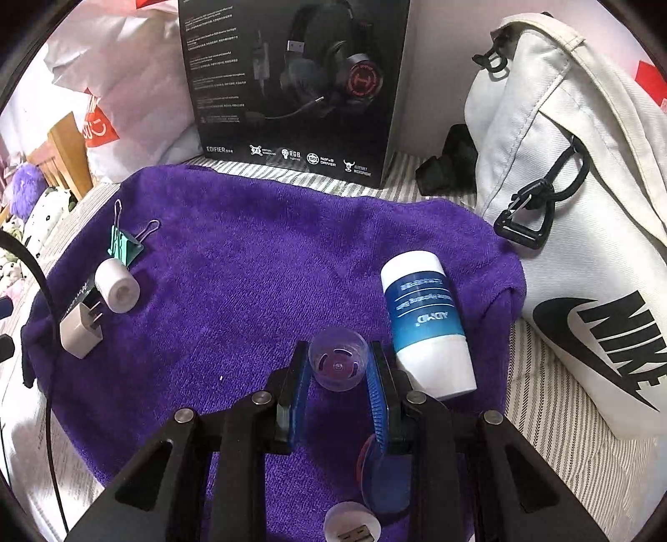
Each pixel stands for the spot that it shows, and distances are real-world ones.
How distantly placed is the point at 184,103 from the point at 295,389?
0.30 m

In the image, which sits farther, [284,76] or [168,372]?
[284,76]

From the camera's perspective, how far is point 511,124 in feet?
0.31

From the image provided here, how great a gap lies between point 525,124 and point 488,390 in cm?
13.3

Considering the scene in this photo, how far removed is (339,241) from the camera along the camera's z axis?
0.16 metres

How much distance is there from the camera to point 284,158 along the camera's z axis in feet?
0.73

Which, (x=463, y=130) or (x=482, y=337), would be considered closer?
(x=482, y=337)

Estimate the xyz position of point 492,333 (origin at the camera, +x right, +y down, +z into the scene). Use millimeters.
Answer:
(79, 26, 114)

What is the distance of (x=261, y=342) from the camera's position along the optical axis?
13.4cm

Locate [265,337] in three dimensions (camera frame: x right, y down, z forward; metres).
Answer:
(-0.041, 0.030, 0.136)

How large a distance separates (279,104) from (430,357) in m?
0.22

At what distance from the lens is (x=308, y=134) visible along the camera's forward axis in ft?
0.64

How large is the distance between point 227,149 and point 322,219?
0.17 meters

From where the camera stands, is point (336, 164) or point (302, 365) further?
point (336, 164)

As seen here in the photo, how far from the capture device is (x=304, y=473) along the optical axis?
98 mm

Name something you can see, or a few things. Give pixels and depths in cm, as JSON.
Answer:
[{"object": "towel", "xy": [259, 267], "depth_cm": 16.1}]

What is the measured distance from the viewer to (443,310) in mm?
111

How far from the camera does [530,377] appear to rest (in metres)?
0.13
